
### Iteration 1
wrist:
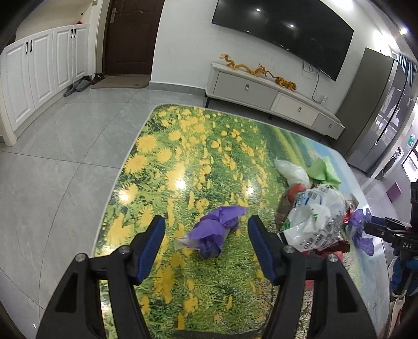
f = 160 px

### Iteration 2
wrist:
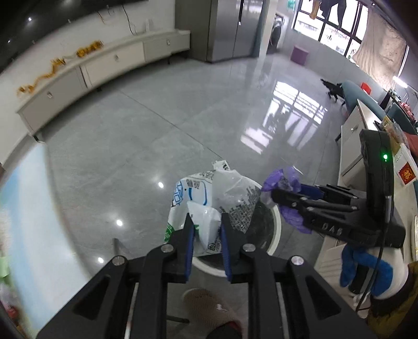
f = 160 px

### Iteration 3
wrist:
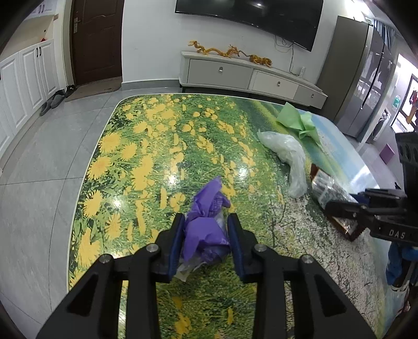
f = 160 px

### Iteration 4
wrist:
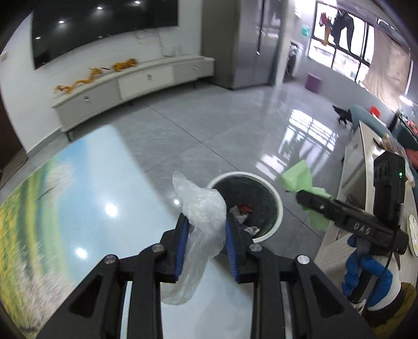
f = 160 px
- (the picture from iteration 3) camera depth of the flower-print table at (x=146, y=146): 18.3 cm
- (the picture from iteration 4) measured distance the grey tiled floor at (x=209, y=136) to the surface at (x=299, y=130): 86.2 cm
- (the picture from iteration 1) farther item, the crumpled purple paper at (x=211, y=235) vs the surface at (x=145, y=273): the crumpled purple paper at (x=211, y=235)
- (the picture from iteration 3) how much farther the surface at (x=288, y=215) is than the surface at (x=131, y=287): 9.9 cm
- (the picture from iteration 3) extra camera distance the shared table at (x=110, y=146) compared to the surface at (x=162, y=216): 4.4 cm
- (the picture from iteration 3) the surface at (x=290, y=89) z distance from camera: 138.7 cm
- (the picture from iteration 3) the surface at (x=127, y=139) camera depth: 18.6 cm
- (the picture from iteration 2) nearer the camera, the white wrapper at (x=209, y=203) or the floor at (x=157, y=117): the white wrapper
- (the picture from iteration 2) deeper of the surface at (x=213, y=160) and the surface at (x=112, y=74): the surface at (x=112, y=74)
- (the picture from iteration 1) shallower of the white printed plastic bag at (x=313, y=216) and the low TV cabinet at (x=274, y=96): the white printed plastic bag
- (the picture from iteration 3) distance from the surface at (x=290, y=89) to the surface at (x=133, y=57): 165.2 cm
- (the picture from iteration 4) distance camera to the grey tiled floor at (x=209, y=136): 109.9 cm
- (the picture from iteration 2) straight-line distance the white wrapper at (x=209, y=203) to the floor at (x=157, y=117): 91.4 cm
